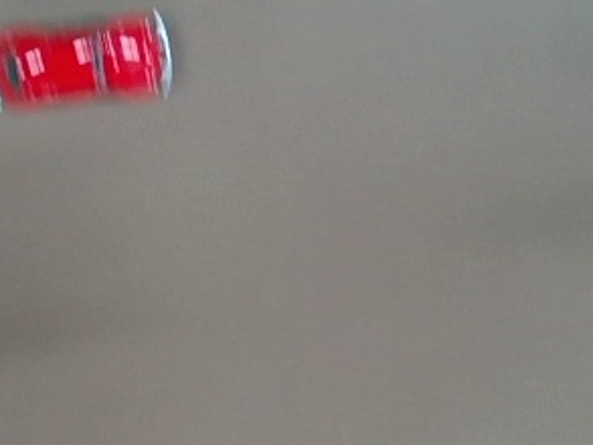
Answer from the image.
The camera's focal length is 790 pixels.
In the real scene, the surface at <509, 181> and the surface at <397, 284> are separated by 4.0 in, point to point.
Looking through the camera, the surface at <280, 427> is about 23.2 in away.
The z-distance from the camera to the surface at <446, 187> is 21.5 in.
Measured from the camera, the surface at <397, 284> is 22.2 in away.
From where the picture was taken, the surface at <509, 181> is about 21.7 in away.
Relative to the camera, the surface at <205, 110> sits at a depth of 19.8 in.
